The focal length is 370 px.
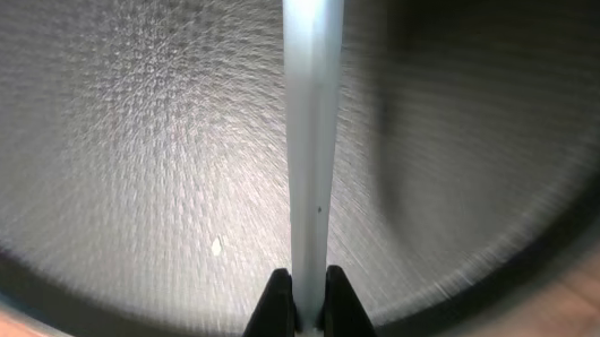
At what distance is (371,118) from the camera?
0.476 feet

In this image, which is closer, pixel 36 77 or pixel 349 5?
pixel 349 5

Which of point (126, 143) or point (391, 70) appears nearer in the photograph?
point (391, 70)

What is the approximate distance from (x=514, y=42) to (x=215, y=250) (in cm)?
15.6

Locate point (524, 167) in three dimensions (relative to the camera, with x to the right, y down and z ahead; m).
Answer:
(0.092, 0.000, 0.146)

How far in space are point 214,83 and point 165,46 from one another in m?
0.023

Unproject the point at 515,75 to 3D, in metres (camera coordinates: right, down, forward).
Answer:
(0.080, -0.034, 0.132)

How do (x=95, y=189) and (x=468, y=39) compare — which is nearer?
(x=468, y=39)

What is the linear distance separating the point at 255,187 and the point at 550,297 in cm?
15.0

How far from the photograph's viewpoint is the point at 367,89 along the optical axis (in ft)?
0.461

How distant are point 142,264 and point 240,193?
0.071m

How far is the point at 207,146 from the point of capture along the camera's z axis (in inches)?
6.27

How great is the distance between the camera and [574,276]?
16.7 cm

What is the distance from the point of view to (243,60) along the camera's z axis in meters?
0.141

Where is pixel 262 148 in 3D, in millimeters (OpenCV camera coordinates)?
(-16, -8, 156)

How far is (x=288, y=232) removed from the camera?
0.567 feet

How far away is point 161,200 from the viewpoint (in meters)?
0.174

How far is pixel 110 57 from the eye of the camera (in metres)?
0.147

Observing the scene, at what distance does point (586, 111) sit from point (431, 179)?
6.2 centimetres

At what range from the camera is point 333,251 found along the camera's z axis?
174mm

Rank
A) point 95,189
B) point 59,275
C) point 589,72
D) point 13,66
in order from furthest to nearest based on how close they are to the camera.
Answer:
point 59,275
point 95,189
point 13,66
point 589,72

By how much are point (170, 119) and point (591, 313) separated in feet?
0.720

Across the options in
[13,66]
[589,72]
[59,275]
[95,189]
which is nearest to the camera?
[589,72]
